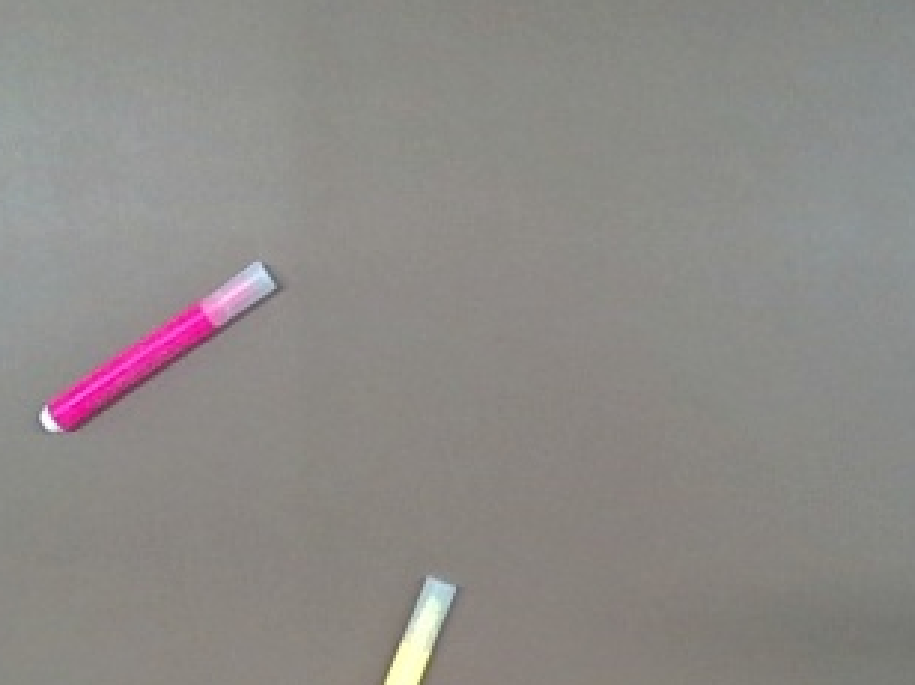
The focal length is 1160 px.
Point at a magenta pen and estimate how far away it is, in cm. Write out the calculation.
Location: (251, 287)
Opposite edges: (43, 428), (269, 272)
Span in pixels = sqrt((269 - 43)^2 + (428 - 272)^2) = 275 px
Real span: about 13.5 cm
Distance from the camera = focal length * real span / span in pixels = 1160 * 13.5 / 275 = 56.9 cm
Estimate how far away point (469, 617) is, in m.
0.58
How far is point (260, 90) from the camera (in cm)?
55.4
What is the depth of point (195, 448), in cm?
57.7
